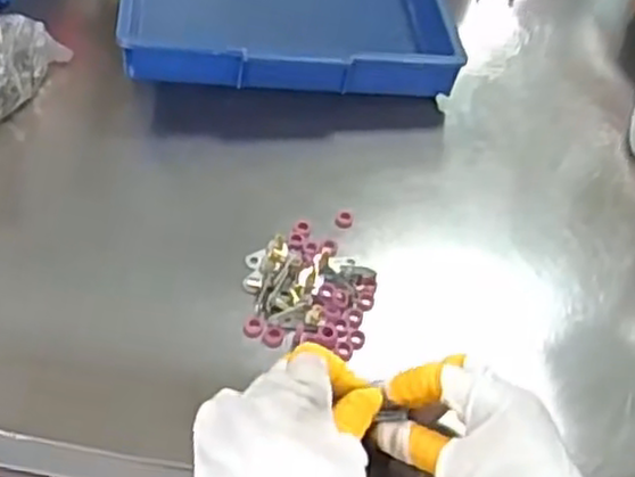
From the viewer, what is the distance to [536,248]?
23.85 inches

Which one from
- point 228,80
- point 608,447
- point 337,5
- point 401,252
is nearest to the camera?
point 608,447

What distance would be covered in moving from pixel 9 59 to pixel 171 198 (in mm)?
182

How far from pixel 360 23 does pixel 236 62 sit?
7.28 inches

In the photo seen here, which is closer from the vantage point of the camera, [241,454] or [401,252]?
[241,454]

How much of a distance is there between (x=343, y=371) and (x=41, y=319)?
27.8cm

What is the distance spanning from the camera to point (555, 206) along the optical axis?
0.64m

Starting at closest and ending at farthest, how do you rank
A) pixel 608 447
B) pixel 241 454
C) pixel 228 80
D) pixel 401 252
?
pixel 241 454 → pixel 608 447 → pixel 401 252 → pixel 228 80

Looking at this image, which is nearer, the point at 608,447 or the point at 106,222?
the point at 608,447

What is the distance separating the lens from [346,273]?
563mm

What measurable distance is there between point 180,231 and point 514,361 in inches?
10.59

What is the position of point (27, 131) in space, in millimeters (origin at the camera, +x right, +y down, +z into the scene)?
(-243, -90, 663)

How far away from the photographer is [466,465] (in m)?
0.41

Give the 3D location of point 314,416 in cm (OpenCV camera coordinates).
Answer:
(-0.2, 8.8, 40.1)

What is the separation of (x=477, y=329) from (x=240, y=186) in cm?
21.7

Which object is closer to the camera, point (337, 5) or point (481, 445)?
point (481, 445)

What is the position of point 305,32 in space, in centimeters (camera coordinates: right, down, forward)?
(-1.2, -19.4, 76.2)

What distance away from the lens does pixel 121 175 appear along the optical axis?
64.4 centimetres

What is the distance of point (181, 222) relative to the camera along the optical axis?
2.078 feet

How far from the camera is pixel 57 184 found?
0.63m

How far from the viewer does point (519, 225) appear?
61.8 cm

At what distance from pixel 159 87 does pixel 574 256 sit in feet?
1.19

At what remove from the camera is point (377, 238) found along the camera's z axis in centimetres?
60.2
